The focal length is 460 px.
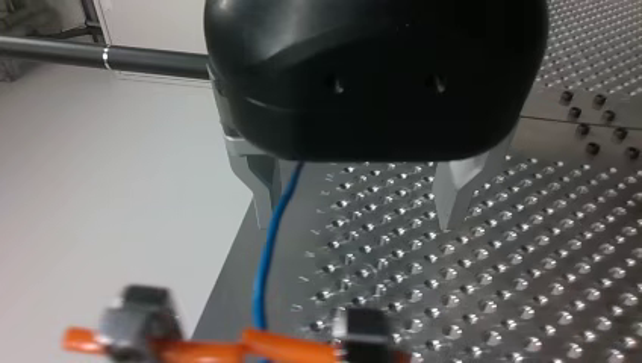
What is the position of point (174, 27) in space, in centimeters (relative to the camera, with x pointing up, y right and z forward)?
(61.9, -55.6, 169.9)

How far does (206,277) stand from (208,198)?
0.306 metres

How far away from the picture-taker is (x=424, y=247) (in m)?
0.288

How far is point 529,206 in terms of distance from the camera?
0.320m

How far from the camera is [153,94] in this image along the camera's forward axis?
1.815 meters

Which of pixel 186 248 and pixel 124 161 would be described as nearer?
pixel 186 248

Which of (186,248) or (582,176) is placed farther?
(186,248)

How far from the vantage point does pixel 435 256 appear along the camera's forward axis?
283 mm

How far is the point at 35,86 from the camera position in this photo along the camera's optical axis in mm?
1824

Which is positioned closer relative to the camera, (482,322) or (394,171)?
(482,322)

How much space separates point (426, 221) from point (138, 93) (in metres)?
1.765

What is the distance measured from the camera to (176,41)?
1.735 metres

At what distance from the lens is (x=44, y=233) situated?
1219 millimetres

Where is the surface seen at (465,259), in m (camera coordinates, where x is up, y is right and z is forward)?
(-0.039, 0.085, 0.282)

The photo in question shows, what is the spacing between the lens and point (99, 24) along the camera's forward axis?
1.950m

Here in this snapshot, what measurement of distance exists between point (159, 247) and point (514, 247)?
1.060 m

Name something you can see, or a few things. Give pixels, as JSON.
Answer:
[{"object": "cable", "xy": [267, 250]}]

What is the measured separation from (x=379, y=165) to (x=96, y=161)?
4.463 feet
